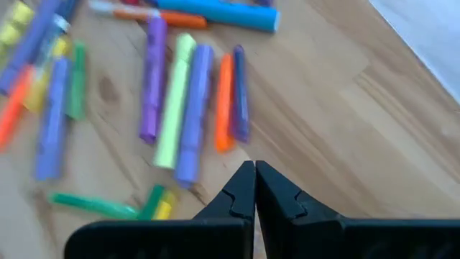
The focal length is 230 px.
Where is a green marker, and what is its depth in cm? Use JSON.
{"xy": [177, 85], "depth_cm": 19.8}
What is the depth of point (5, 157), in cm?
22.5
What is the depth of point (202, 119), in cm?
19.2
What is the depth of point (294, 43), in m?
0.206
